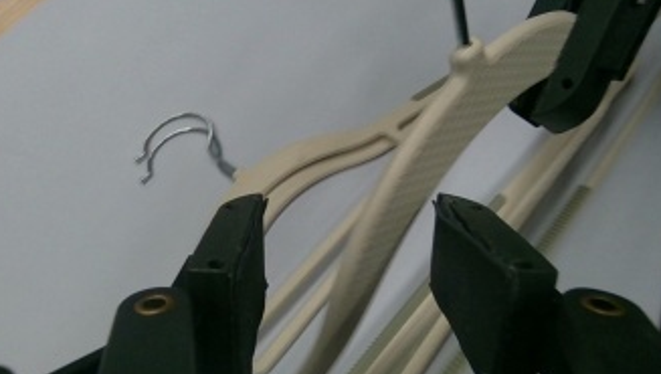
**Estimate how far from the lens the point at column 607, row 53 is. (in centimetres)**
~14.4 centimetres

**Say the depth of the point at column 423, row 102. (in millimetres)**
~270 millimetres

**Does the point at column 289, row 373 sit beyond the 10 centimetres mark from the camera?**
Yes

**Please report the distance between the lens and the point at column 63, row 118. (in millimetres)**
~300 millimetres

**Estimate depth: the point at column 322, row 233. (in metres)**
~0.233 metres

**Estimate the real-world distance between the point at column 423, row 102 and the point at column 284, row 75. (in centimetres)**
~9.6 centimetres

